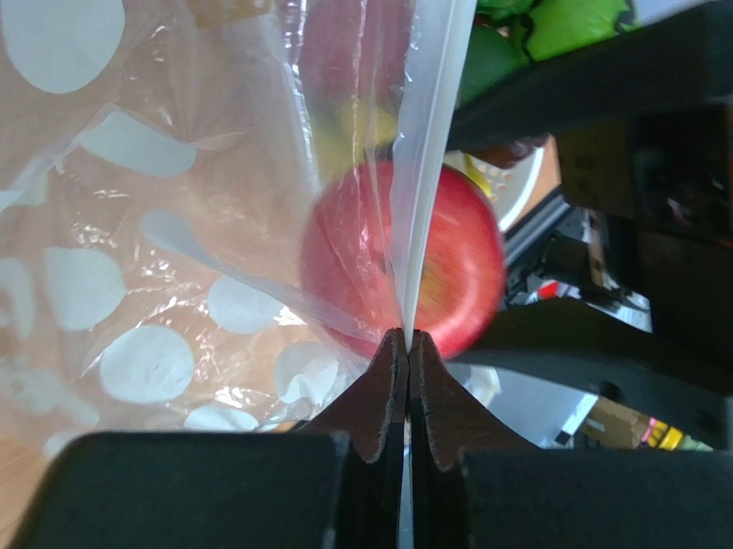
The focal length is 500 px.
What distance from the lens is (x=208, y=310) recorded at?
317 millimetres

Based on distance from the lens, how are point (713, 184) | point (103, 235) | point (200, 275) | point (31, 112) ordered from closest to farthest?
point (713, 184)
point (31, 112)
point (103, 235)
point (200, 275)

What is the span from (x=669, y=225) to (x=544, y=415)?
790 mm

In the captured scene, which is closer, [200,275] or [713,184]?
[713,184]

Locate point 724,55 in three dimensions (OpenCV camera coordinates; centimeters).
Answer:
(8.4, -5.2, 10.9)

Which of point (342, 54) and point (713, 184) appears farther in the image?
point (342, 54)

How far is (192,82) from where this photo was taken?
0.281 metres

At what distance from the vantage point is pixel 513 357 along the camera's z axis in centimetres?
18.9

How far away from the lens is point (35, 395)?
0.297 m

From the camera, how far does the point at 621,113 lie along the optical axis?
5.09 inches

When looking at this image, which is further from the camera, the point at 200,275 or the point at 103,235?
the point at 200,275

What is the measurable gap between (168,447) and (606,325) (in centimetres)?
18.7

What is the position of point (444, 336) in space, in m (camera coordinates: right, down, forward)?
(0.027, 0.022, 0.170)

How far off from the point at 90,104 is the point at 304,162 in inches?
4.38

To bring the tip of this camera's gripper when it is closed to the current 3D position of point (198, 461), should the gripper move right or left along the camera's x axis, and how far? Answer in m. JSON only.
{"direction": "left", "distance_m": 0.024}

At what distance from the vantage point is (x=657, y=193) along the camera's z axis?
0.509 feet

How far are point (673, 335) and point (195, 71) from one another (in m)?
0.267

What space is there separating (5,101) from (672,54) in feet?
0.925

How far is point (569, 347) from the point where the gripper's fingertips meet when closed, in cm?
6.9

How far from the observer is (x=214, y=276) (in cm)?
31.2

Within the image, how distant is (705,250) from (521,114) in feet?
0.227

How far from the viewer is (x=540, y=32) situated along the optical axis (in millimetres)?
295

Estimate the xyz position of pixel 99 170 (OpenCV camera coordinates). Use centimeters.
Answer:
(-14.1, -5.5, 27.7)

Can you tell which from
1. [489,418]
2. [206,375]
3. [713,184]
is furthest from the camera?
[206,375]

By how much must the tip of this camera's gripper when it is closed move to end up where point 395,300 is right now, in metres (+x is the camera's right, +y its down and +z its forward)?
(-0.004, -0.013, 0.001)

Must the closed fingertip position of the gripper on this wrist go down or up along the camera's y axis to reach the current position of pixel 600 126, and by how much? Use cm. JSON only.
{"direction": "up", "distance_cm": 7.2}

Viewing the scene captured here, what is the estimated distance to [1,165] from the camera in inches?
10.14
